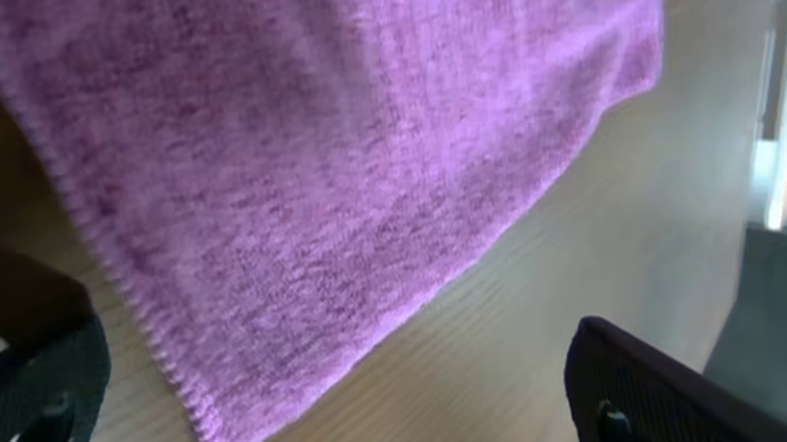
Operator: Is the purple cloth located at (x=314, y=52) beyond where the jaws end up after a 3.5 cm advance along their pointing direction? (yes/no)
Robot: yes
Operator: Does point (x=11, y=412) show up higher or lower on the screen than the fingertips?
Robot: lower
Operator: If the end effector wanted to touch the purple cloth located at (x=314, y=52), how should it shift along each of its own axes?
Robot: 0.3 cm left, 4.1 cm up, 4.7 cm forward
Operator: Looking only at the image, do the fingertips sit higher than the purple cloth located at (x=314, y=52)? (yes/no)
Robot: no
